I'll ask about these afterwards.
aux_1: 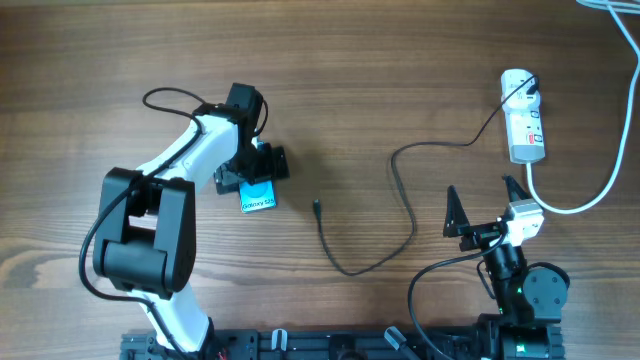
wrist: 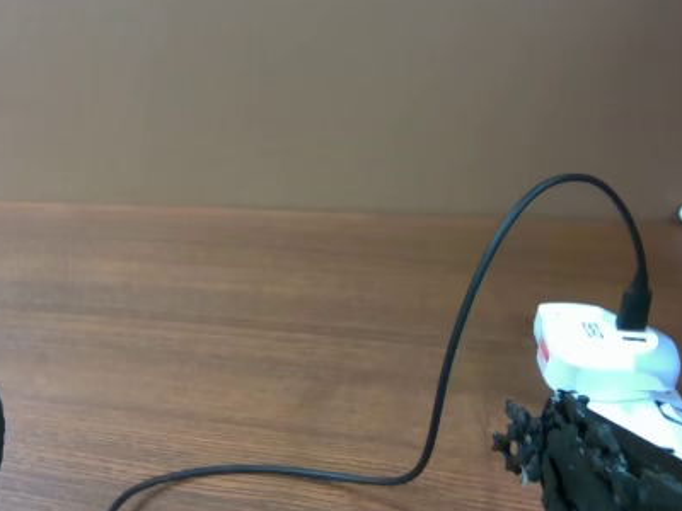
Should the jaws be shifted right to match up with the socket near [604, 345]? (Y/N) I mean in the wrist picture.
Y

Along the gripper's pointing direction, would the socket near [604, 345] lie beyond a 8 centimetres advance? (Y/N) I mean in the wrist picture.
Y

